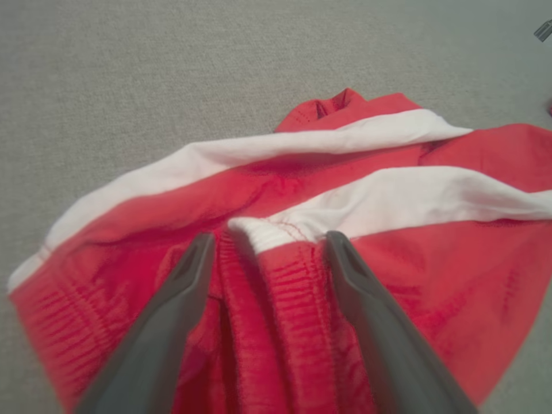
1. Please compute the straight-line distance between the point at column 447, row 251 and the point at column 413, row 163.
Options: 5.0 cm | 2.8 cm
5.0 cm
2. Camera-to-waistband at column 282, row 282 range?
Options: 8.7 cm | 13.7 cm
8.7 cm
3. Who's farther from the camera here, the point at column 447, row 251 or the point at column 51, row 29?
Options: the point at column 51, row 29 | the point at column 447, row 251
the point at column 51, row 29
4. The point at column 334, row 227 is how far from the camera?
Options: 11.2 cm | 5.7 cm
11.2 cm
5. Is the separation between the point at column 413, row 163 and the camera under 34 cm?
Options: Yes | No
Yes
